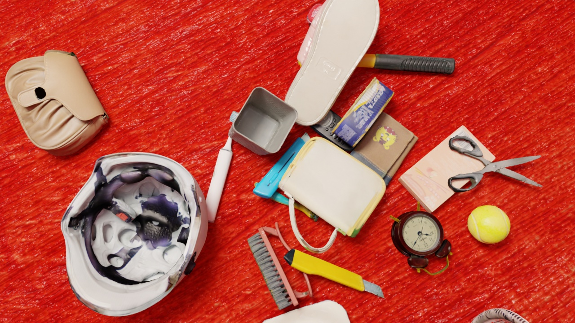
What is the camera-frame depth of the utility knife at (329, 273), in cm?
70.4
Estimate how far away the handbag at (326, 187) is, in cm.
72.5
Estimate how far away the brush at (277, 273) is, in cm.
71.5
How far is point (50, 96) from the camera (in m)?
0.757
